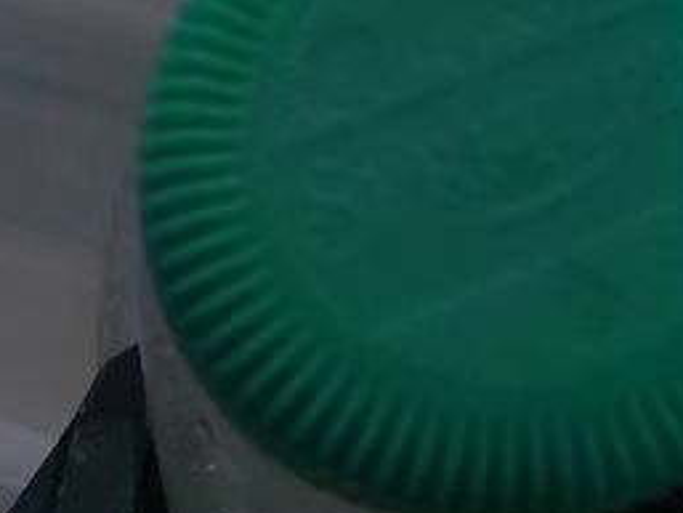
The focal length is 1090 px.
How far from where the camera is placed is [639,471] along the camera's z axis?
5.9 cm

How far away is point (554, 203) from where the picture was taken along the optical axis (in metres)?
0.062

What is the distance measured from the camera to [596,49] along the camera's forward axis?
64 mm

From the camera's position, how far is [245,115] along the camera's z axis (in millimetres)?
62

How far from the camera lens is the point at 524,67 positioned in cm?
6.4

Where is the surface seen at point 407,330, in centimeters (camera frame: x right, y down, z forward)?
(0.4, 0.4, 6.0)

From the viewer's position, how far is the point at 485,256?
61 millimetres

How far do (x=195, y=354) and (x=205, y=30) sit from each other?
19 millimetres

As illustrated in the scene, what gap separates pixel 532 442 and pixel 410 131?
0.062 ft

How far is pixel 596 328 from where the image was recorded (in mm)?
60

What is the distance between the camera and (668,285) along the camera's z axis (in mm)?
61

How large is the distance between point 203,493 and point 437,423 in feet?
0.086

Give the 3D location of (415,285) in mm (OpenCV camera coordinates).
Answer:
(4, 2, 61)

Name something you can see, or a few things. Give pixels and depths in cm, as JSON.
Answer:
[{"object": "green cap", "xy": [500, 168], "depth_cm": 6.3}]
